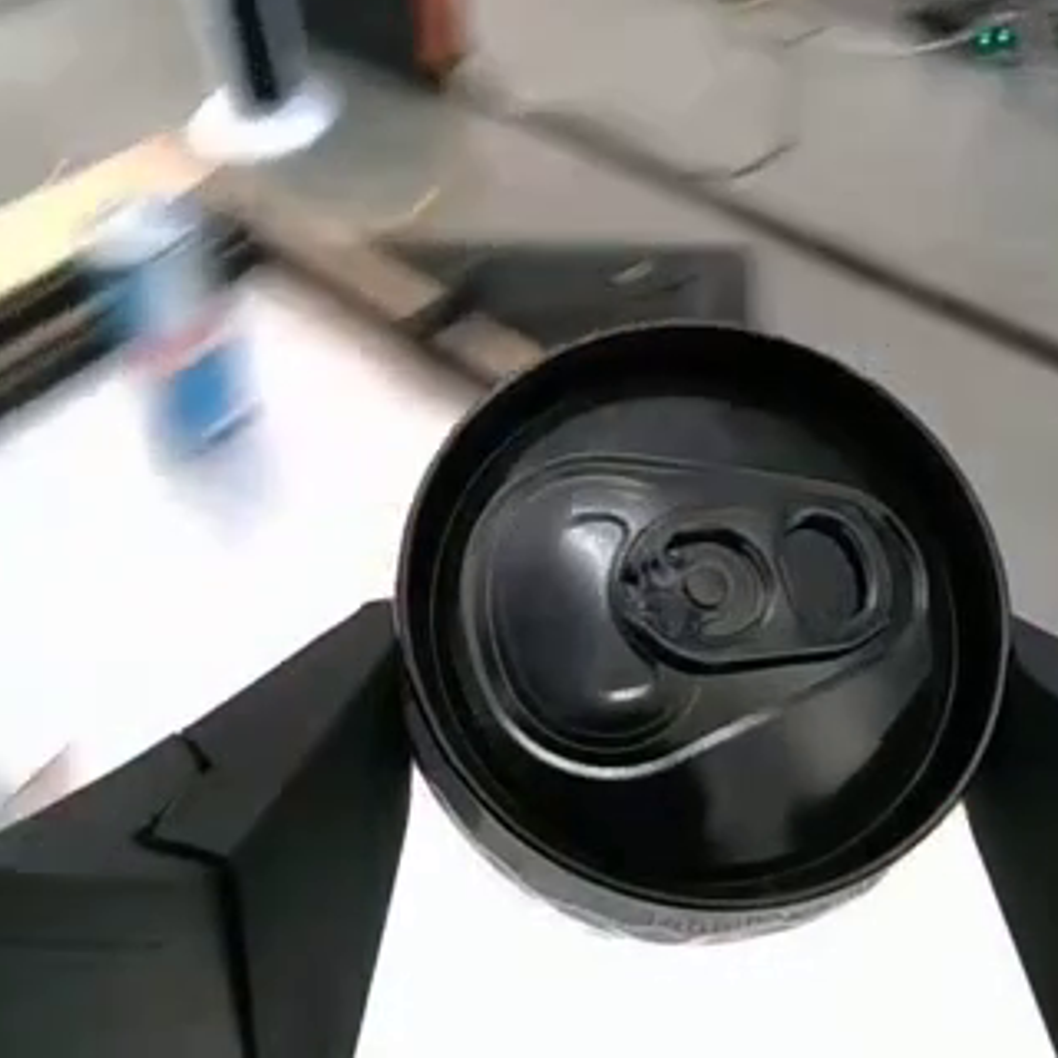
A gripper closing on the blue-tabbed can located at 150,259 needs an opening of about 0.058 m.
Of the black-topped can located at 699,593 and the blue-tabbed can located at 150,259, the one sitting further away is the blue-tabbed can.
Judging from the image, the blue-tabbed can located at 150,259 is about 0.133 m long.
